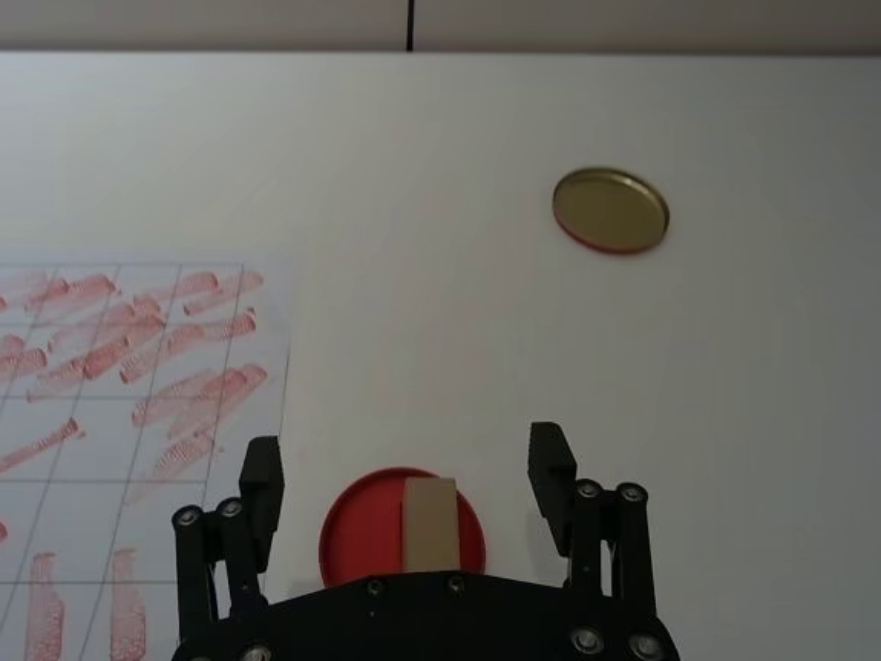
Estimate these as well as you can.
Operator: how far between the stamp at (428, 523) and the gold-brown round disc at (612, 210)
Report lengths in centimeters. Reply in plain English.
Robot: The direct distance between the stamp at (428, 523) and the gold-brown round disc at (612, 210) works out to 21.1 centimeters.
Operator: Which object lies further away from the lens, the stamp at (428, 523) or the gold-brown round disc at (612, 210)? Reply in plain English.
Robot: As for the stamp at (428, 523) and the gold-brown round disc at (612, 210), the farther away is the gold-brown round disc.
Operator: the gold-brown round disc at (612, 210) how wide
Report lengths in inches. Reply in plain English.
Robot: The estimated width of the gold-brown round disc at (612, 210) is 2.6 inches.
